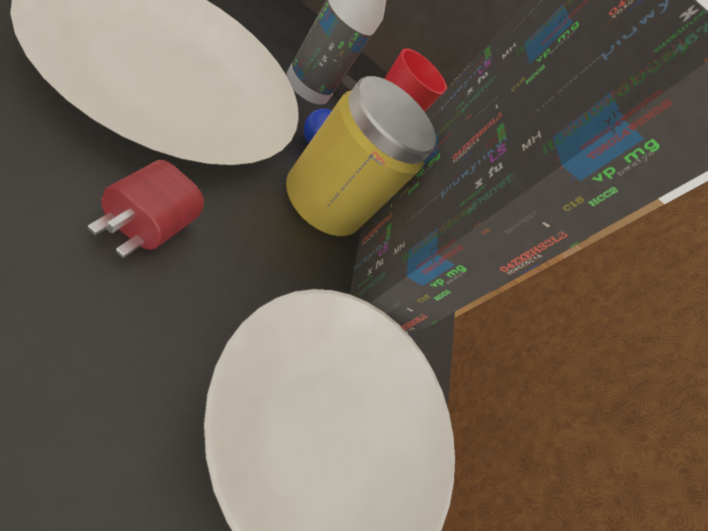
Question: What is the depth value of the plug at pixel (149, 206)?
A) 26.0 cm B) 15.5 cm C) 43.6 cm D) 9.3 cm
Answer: A)

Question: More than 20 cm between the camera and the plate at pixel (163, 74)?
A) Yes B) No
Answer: A)

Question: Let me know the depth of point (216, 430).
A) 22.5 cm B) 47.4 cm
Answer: A)

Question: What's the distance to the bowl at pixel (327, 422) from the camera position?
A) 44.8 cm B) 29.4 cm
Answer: B)

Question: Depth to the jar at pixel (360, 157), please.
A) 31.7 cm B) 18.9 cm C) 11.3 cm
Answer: A)

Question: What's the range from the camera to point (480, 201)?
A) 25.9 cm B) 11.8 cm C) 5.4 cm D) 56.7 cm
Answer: A)

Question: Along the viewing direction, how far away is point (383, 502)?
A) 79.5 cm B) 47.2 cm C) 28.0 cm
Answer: C)

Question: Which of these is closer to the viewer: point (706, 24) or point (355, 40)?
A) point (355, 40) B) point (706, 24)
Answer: B)

